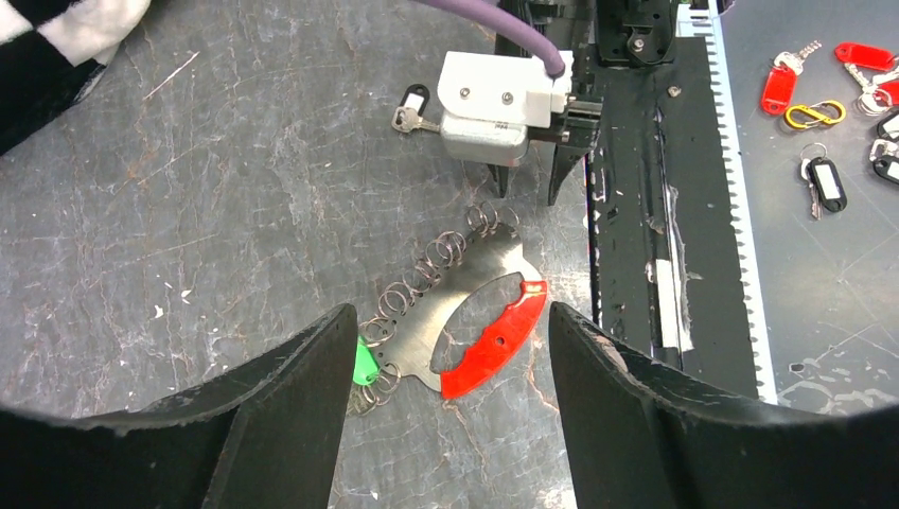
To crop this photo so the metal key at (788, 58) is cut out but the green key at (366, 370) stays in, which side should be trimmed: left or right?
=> Right.
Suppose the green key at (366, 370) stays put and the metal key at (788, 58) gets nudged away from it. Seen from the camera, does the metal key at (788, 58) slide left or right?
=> Right.
